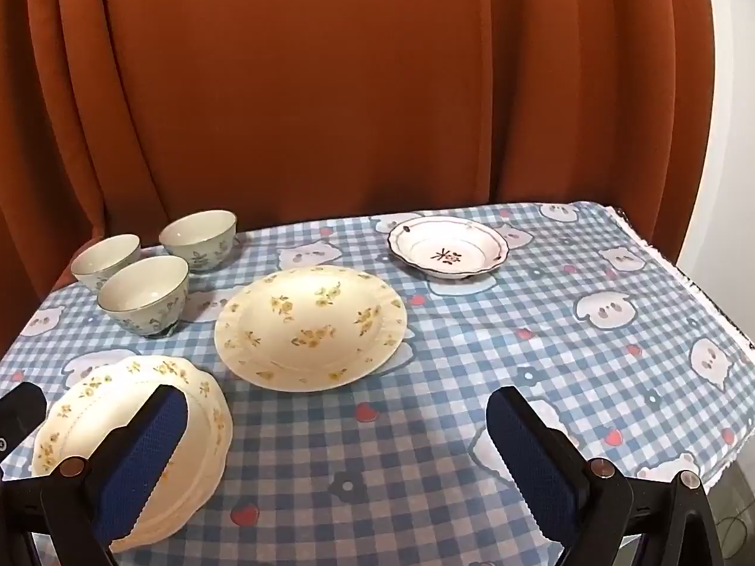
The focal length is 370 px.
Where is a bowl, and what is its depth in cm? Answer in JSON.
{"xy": [108, 255], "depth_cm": 52.4}
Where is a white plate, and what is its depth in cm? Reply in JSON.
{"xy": [444, 246], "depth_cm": 54.1}
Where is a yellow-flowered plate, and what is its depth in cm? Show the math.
Position in the image: (306, 329)
Endpoints: (215, 342), (405, 315)
Size in pixels = sqrt((405 - 215)^2 + (342 - 315)^2) = 192 px
True size: about 20.0 cm
Distance from the camera = focal length * true size / size in pixels = 370 * 20.0 / 192 = 38.5 cm
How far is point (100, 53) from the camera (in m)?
0.395
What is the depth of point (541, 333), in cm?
37.7
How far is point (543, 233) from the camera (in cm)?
57.6
